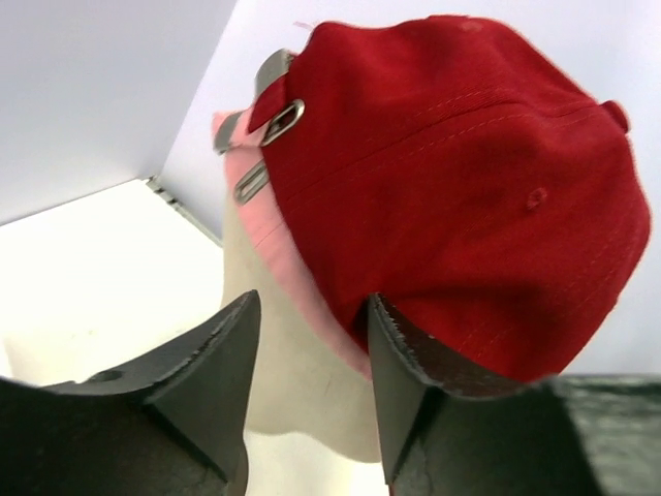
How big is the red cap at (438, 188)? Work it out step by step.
True size ≈ 15.8 cm
Edge pixels: (281, 77), (609, 310)
Apparent size = √((609 − 281)² + (310 − 77)²) = 402 px
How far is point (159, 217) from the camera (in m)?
0.648
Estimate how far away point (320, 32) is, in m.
0.159
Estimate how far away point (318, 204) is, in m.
0.145
